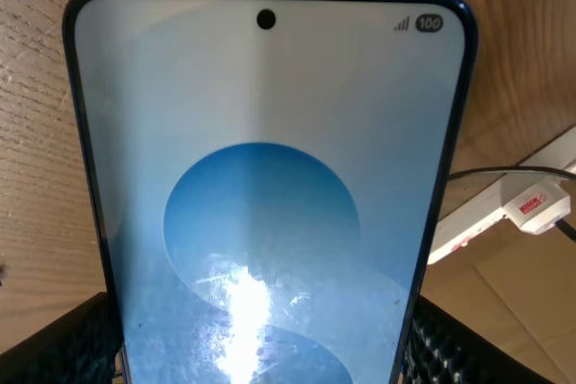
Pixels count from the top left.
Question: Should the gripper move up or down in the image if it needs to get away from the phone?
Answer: down

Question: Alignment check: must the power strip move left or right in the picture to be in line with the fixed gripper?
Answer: left

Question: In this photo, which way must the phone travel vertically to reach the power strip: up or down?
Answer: down

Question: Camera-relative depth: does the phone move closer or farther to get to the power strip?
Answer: farther

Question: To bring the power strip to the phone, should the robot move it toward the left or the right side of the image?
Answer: left

